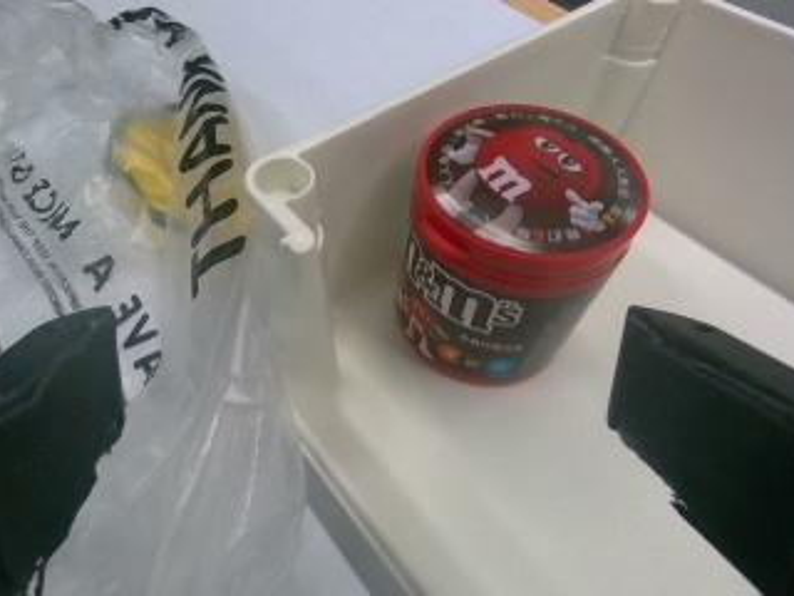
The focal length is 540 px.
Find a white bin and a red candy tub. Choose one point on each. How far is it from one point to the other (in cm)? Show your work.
White bin: at (738, 150), depth ≈ 20.8 cm
Red candy tub: at (519, 244), depth ≈ 13.8 cm
Gap across the image ≈ 12.0 cm
Depth gap = 20.8 − 13.8 = 7.0 cm
Total distance = √(gap across the image² + depth gap²) = √(12.0² + 7.0²) = 13.9 cm
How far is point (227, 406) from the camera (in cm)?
13.6
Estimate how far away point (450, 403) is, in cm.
19.2
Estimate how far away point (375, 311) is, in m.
0.213
